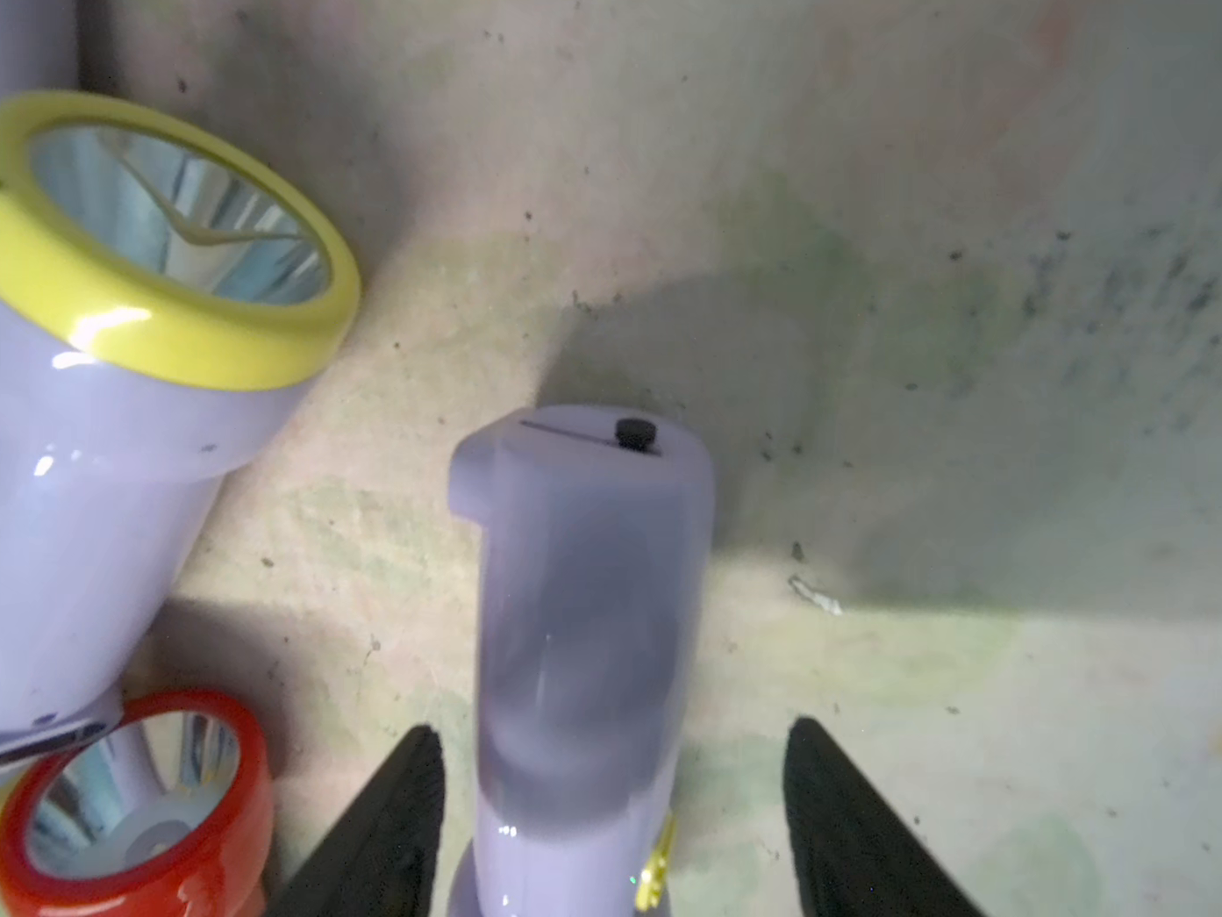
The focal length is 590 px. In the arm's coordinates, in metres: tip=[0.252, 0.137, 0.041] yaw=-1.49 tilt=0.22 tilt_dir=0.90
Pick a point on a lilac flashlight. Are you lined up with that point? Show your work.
Lilac flashlight: at (587, 621)
Where the gripper would land: (601, 748)
Offset right in the picture ≈ -0.001 m
Offset up in the picture ≈ 0.027 m
Picture right, in the arm's axes = (cos(yaw), sin(yaw)) = (cos(-1.49), sin(-1.49)) = (0.081, -0.997)
Picture up, in the arm's axes = (-sin(yaw), cos(yaw)) = (0.997, 0.081)
Move = offset right × picture right + offset up × picture up = -0.001 × (0.081, -0.997) + 0.027 × (0.997, 0.081) = (0.027, 0.003) m
New position = tip + move = (0.252, 0.137) + (0.027, 0.003) = (0.279, 0.140) m
Length of the move = √(0.027² + 0.003²) = 0.027 m
Lined up (within 0.02 m)? 0.027 ≥ 0.02, so no
